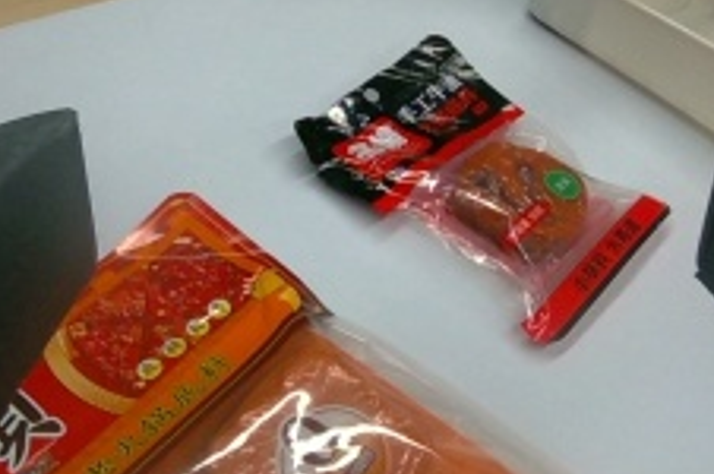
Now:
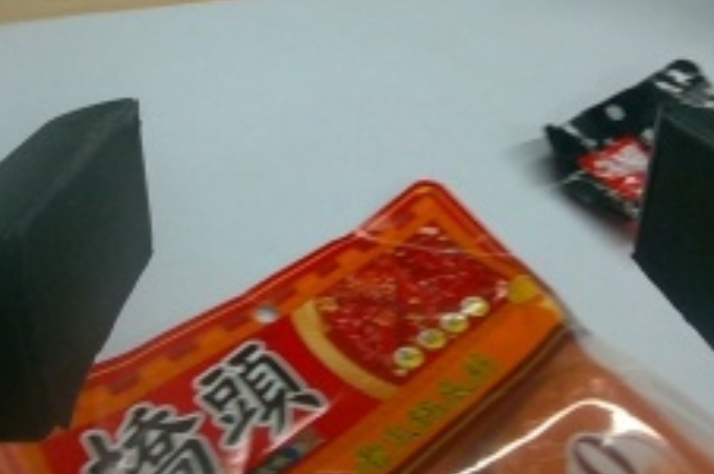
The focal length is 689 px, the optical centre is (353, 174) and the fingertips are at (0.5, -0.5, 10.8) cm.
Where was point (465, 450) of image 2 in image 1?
[186, 448]
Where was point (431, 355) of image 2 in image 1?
[170, 363]
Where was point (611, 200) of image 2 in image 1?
[361, 183]
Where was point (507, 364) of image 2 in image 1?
[238, 361]
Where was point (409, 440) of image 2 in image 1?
[135, 449]
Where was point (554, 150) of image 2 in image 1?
[304, 143]
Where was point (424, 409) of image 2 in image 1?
[156, 416]
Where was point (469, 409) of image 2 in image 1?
[196, 409]
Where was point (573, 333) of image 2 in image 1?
[306, 319]
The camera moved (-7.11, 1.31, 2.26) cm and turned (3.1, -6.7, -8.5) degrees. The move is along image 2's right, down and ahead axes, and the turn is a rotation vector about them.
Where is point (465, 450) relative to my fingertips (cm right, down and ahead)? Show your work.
Match in image 1: (186, 448)
Lens distortion: small
Corrected for the turn = (186, 448) rotated by (-3.1, 6.7, 8.5) degrees = (225, 463)
Disparity in x = 225 - 465 = -240 px
Pixels from centre = 225 - 353 = -128 px
Depth = (focal length * move right - pixels from centre * move ahead) / disparity = (689 * (-7.11) - (-128) * 2.26) / (-240) = (-4898.79 - (-289.28)) / (-240) = -4609.51 / (-240) = 19.2 cm
Right of the camera = (x - centre x) * depth / focal length = (465 - 353) * 19.2 / 689 = 3.1 cm
Down from the camera = (y - centre y) * depth / focal length = (450 - 174) * 19.2 / 689 = 7.7 cm
Offset = (right, down, depth) - fingertips = (3.1, 7.7, 19.2) - (0.5, -0.5, 10.8) = (2.6, 8.2, 8.4) cm
Would closing now pinch that exact spot? no
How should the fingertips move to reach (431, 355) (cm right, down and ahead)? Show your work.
Match in image 1: (170, 363)
Lens distortion: small
Corrected for the turn = (170, 363) rotated by (-3.1, 6.7, 8.5) degrees = (224, 375)
Disparity in x = 224 - 431 = -207 px
Pixels from centre = 224 - 353 = -129 px
Depth = (focal length * move right - pixels from centre * move ahead) / disparity = (689 * (-7.11) - (-129) * 2.26) / (-207) = (-4898.79 - (-291.54)) / (-207) = -4607.25 / (-207) = 22.3 cm
Right of the camera = (x - centre x) * depth / focal length = (431 - 353) * 22.3 / 689 = 2.5 cm
Down from the camera = (y - centre y) * depth / focal length = (355 - 174) * 22.3 / 689 = 5.9 cm
Offset = (right, down, depth) - fingertips = (2.5, 5.9, 22.3) - (0.5, -0.5, 10.8) = (2.0, 6.4, 11.5) cm
Would closing now pinch that exact spot? no
